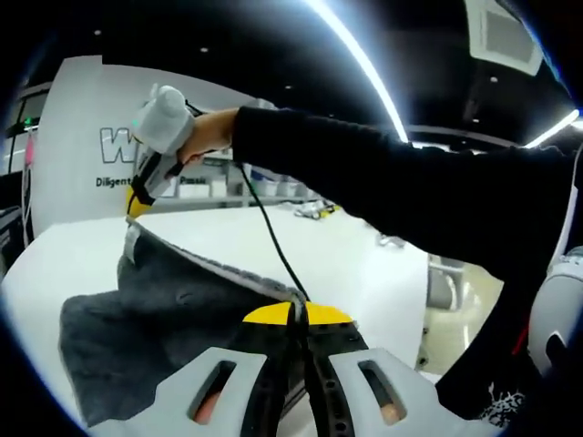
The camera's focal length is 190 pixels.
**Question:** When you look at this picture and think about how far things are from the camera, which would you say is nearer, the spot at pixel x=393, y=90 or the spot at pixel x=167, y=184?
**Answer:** The spot at pixel x=167, y=184.

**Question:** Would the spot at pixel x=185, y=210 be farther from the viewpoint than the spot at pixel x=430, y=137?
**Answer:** Nope.

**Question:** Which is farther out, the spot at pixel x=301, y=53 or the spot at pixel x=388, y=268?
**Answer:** The spot at pixel x=301, y=53.

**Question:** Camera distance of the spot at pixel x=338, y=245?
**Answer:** 0.67m.

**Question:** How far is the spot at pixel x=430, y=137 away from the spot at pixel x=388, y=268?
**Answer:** 5.70m.

